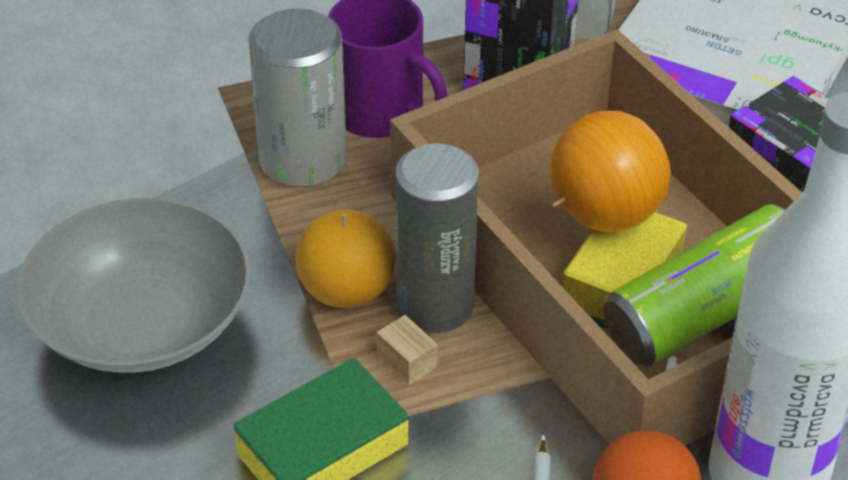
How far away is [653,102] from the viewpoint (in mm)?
1267

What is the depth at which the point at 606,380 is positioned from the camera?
107.3 cm

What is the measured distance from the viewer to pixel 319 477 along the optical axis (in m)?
1.06

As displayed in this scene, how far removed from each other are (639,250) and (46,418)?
413mm

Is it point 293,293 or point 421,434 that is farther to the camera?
point 293,293

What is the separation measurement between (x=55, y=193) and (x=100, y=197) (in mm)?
62

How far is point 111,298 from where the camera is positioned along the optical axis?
1.19 m

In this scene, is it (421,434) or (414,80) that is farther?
(414,80)

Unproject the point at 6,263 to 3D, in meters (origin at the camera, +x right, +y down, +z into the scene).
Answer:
(-0.541, 0.030, 2.215)

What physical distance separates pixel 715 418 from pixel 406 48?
0.36 meters

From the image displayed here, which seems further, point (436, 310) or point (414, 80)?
point (414, 80)

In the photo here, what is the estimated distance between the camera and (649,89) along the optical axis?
1.26 meters

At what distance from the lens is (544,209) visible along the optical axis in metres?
1.25

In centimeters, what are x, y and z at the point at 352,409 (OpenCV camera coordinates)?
(-4.5, 10.7, 108.4)

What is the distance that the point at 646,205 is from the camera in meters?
1.14

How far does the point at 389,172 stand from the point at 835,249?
1.467ft

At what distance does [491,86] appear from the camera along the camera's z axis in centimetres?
124.2

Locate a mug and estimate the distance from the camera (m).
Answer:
(384, 69), 1.268 m
